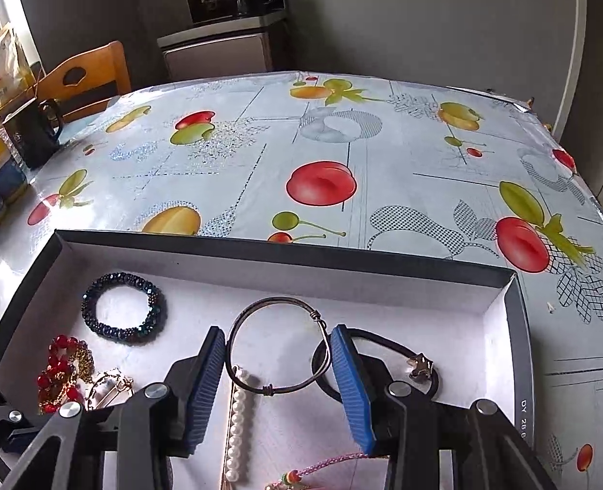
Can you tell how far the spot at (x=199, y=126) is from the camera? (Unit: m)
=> Approx. 0.329 metres.
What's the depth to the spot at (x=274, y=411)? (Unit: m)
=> Approx. 0.123 metres.
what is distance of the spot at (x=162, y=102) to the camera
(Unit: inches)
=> Approx. 16.6 inches.
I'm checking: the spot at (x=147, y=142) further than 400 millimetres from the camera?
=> Nope.
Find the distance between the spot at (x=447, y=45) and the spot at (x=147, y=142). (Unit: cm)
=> Approx. 120.2 centimetres.
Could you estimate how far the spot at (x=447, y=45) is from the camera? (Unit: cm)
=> Approx. 90.2 centimetres.
